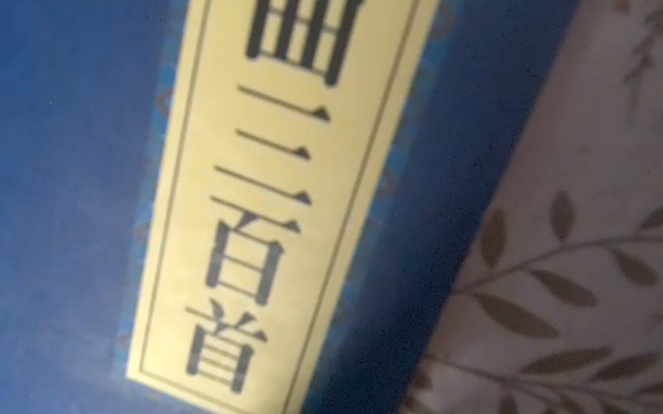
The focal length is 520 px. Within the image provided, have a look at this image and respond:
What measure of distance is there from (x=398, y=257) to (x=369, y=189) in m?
0.01

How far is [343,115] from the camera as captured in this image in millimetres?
69

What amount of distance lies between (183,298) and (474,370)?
4.9 cm

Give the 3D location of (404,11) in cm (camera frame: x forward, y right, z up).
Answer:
(6.4, 0.9, 2.2)

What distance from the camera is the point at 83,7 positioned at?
0.07 m

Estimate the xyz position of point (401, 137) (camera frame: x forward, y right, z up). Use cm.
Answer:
(6.9, 0.9, 0.8)

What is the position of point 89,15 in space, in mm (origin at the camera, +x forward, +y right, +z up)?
(70, -33, 24)

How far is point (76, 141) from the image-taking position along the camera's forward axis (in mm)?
76

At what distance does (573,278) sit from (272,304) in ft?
0.15

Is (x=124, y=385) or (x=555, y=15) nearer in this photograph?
(x=555, y=15)

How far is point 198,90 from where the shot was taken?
0.07m

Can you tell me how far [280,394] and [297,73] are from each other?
0.05 m

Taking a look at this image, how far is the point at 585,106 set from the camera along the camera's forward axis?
0.07 metres

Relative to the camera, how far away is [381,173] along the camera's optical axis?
7.0 centimetres

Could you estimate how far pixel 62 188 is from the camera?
0.08m

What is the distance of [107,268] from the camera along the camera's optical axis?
3.20 inches

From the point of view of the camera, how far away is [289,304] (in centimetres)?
7.8

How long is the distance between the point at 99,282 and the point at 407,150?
0.173 feet
